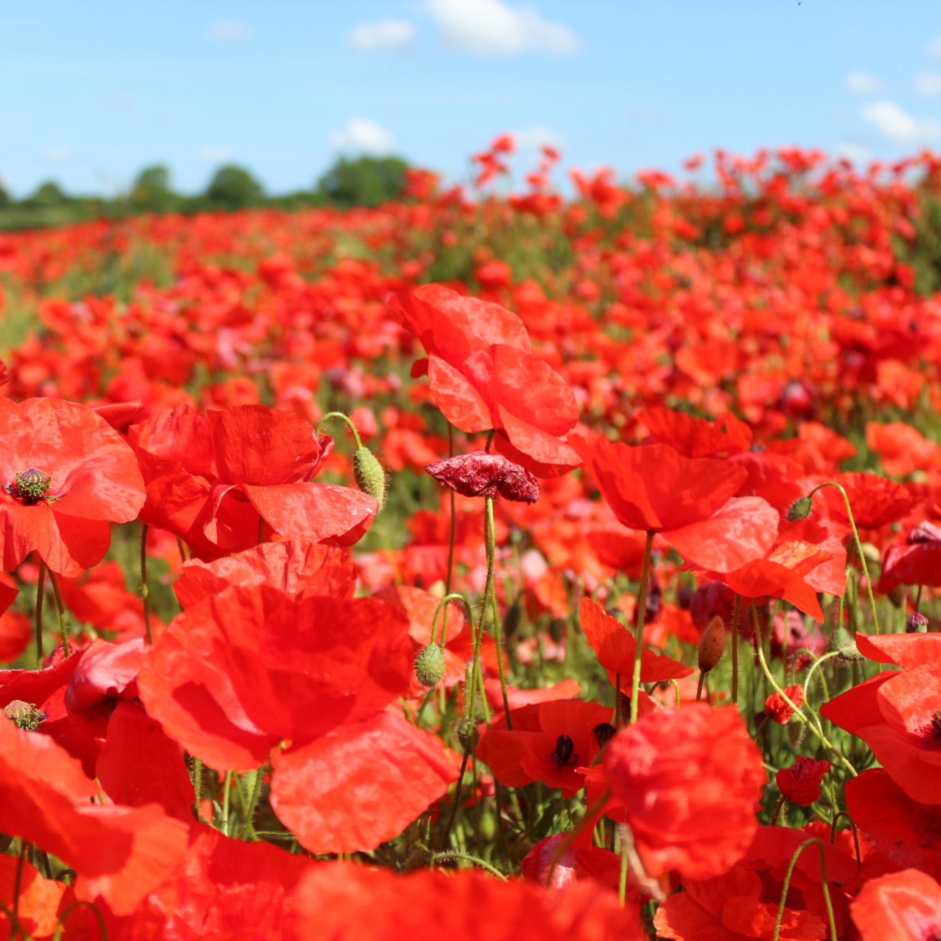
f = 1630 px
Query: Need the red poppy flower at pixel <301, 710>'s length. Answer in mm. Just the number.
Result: 82
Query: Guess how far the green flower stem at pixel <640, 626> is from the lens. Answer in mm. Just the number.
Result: 482
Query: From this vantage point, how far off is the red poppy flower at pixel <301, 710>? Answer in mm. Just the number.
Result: 423
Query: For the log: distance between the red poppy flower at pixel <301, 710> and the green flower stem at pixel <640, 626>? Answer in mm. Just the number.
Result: 116
